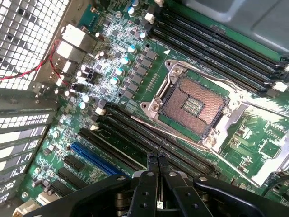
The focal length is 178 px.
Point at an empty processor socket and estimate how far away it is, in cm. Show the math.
Location: (194, 105)
Opposite edges: (168, 91), (217, 119)
Size in the image = √((217 - 168)² + (119 - 91)²) = 56 px
Real size ≈ 6.0 cm
Depth = focal length × real size / size in the image = 178 × 6.0 / 56 = 19.1 cm
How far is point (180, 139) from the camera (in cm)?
19.1
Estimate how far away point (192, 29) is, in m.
0.192
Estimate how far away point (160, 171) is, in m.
0.121
